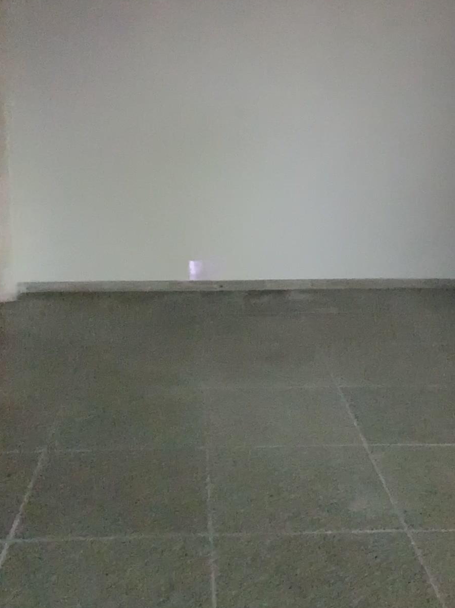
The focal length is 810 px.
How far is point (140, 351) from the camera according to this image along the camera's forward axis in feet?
15.3

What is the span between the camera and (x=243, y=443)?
3526mm

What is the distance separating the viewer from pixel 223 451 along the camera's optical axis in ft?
11.3

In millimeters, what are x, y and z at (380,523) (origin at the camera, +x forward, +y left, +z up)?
(2903, -541, -773)

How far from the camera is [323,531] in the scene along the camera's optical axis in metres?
2.86

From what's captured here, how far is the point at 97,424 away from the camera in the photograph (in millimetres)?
3704

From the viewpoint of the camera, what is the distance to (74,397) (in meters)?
4.01

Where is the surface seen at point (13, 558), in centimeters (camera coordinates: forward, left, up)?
(270, 69, -82)

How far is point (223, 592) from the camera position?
2522 mm

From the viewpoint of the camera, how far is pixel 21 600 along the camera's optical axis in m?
2.49

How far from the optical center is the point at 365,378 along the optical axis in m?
4.26
